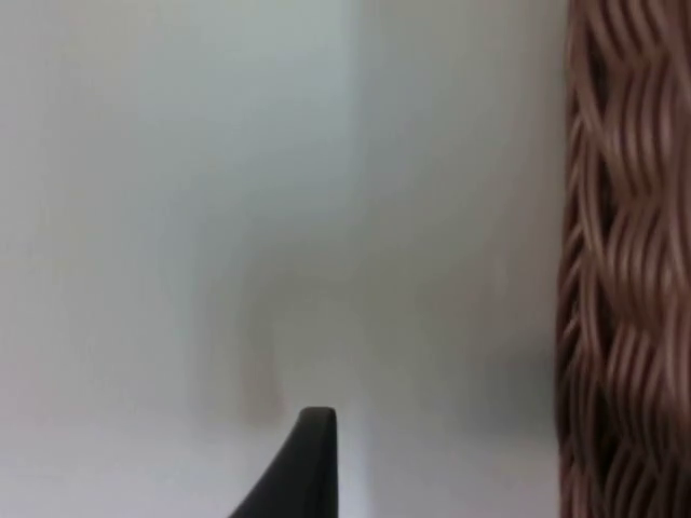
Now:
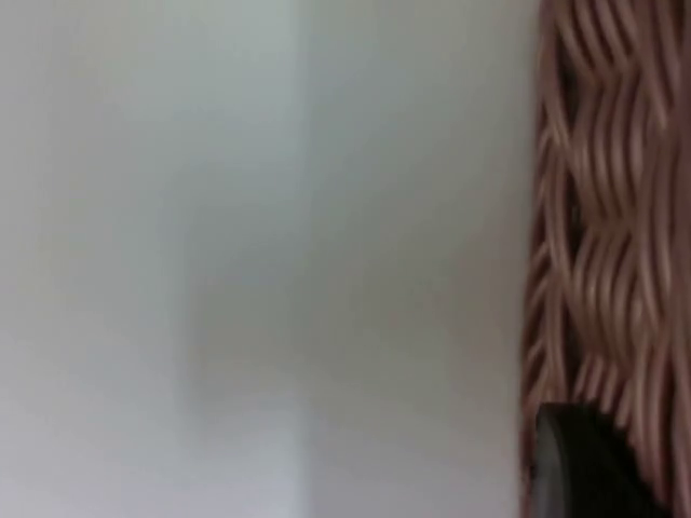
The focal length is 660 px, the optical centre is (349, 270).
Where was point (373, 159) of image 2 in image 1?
[436, 194]
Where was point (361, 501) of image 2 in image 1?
out of view
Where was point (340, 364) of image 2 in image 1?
[401, 387]
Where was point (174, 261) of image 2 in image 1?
[252, 287]
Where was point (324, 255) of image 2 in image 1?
[389, 283]
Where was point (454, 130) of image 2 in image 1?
[511, 167]
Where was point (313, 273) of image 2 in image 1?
[378, 300]
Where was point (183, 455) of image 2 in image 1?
[254, 471]
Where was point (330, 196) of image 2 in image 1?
[396, 229]
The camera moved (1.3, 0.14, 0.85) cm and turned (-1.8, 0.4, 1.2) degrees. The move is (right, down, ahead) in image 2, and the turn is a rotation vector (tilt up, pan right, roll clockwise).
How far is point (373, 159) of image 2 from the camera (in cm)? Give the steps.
In image 1: (436, 194)
Lens distortion: small
With the camera's turn undone = (436, 194) rotated by (1.8, -0.4, -1.2) degrees = (430, 171)
Shift in x = 430 - 373 = 57 px
Pixels from centre = 430 - 349 = 81 px
Depth = (focal length * move right - pixels from centre * move ahead) / shift = (660 * 1.3 - 81 * 0.85) / 57 = (858 - 68.85) / 57 = 789.15 / 57 = 13.8 cm
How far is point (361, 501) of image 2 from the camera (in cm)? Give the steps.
In image 1: out of view, so can't triangulate
Depth by eye: about 14.7 cm
